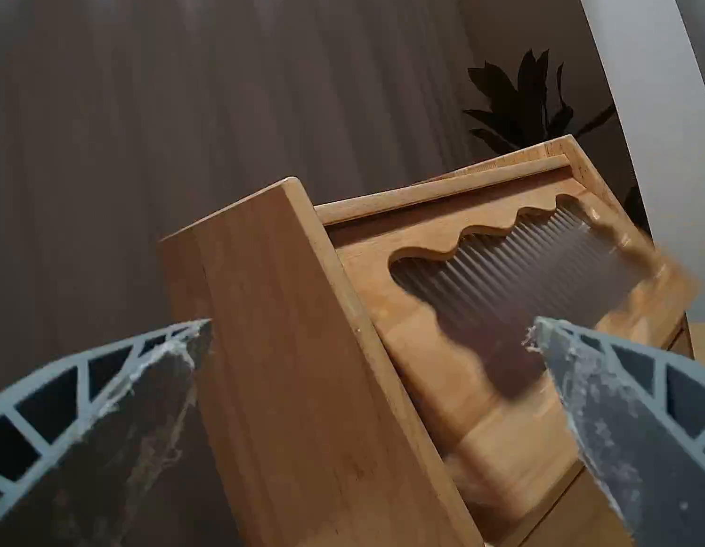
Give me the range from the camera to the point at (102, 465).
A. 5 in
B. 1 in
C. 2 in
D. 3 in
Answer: D.
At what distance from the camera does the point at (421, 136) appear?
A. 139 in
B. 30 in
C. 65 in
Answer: C.
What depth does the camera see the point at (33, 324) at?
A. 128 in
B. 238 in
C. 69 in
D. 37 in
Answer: D.
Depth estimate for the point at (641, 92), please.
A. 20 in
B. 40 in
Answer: B.
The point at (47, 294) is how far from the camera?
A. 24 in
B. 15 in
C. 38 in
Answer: C.
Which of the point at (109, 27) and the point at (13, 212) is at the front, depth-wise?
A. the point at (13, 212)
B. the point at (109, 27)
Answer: A.
